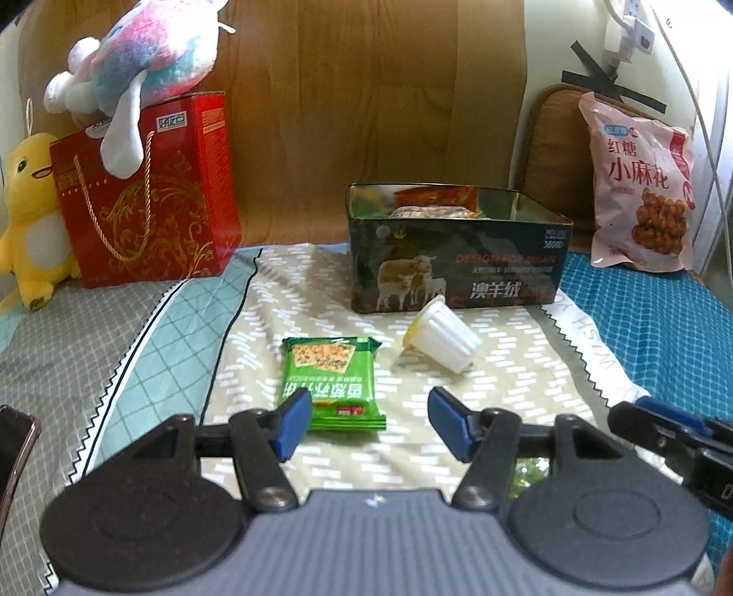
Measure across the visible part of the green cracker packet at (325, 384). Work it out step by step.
Physical size ≈ 5.9 cm
Opposite edges: (280, 384), (374, 384)
Size in pixels = 374 − 280 = 94 px
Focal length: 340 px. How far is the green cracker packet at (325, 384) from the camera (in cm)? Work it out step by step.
Distance = focal length × physical size / size in pixels = 340 × 5.9 / 94 = 21.3 cm
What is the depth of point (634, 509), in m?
0.043
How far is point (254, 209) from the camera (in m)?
0.420
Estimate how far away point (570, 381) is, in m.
0.227
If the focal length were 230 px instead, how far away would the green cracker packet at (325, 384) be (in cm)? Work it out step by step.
Distance = focal length × physical size / size in pixels = 230 × 5.9 / 94 = 14.4 cm
